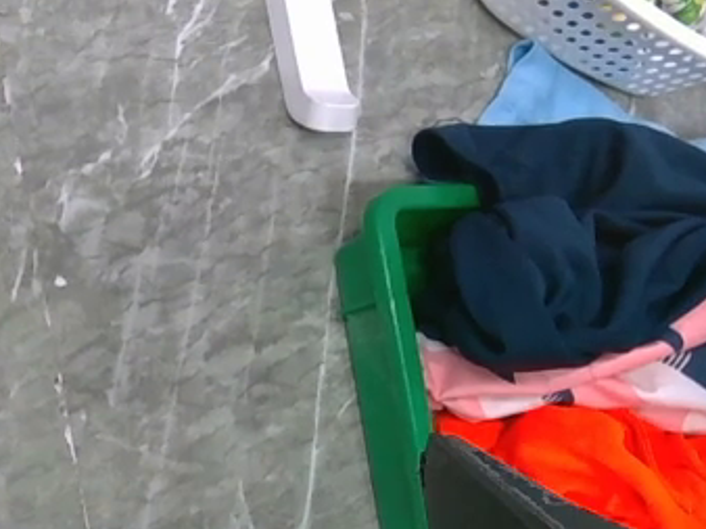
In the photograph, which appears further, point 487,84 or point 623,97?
point 623,97

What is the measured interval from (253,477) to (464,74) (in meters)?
0.28

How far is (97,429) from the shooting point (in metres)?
0.35

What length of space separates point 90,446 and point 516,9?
0.36 meters

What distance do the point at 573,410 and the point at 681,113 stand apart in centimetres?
30.6

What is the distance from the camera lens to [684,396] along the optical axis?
40.2 cm

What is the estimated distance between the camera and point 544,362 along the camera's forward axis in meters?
0.35

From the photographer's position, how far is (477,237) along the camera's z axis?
35.6 cm

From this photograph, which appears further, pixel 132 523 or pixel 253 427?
pixel 253 427

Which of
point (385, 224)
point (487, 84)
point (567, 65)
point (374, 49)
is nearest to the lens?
point (385, 224)

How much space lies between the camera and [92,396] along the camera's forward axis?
1.148ft

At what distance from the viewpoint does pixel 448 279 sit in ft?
1.22

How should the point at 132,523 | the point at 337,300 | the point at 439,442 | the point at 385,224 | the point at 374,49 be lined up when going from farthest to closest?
the point at 374,49 → the point at 337,300 → the point at 385,224 → the point at 132,523 → the point at 439,442

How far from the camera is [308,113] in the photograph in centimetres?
43.0

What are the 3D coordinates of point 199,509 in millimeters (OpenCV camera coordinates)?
(-70, 113, 365)

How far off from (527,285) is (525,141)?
0.13 m

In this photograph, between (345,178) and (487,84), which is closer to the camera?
(345,178)

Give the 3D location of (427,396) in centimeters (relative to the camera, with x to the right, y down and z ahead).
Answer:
(3.3, 6.0, 37.5)

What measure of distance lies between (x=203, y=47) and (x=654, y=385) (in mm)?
275

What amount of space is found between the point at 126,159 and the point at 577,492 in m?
0.26

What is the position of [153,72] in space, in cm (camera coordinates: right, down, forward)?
(-9.9, -9.5, 40.6)

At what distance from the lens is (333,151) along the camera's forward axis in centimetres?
45.4

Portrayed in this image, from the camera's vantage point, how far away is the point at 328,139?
0.46 metres
